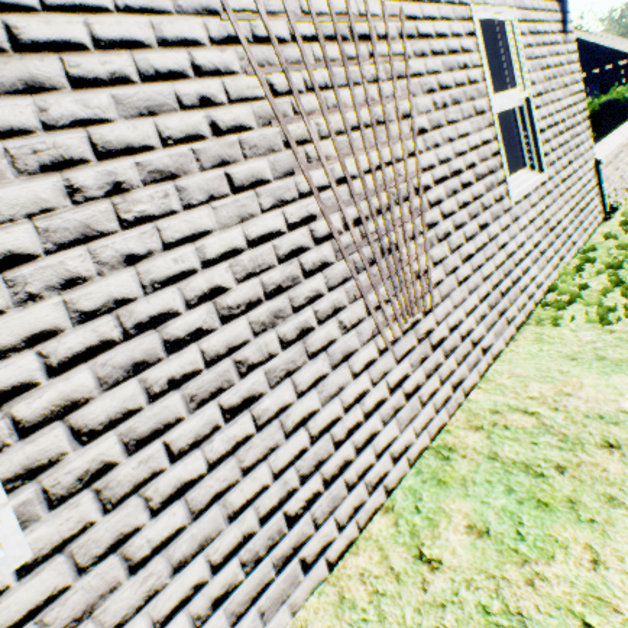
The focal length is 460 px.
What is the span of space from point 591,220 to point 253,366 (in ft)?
18.1

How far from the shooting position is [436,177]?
3080mm

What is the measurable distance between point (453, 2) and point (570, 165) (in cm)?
280

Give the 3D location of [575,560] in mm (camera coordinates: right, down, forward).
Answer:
(964, 915, 2011)

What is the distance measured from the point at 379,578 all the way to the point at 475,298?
2.00m

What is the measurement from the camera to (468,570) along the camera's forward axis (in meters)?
2.08

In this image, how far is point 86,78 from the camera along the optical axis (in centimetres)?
134

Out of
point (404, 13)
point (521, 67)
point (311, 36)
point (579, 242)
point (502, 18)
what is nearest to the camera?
point (311, 36)

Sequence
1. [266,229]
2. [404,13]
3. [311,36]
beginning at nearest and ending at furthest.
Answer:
[266,229], [311,36], [404,13]

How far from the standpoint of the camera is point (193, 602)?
1696 mm

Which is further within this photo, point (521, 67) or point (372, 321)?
point (521, 67)

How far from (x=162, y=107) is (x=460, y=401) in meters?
2.61

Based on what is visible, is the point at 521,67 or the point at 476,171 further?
the point at 521,67

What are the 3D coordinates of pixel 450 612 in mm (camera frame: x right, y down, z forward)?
(484, 1091, 1929)

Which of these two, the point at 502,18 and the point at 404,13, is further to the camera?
the point at 502,18

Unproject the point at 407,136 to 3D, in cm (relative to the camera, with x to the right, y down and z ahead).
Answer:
(55, -108, 278)

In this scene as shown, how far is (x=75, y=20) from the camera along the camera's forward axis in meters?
1.31

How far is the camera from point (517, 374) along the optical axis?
3.48 m

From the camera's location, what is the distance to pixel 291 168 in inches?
81.0

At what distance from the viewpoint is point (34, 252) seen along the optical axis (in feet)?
4.09

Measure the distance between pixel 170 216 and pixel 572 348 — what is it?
10.3 feet

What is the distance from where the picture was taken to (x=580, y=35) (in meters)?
41.0

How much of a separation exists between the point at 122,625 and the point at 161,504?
1.16ft
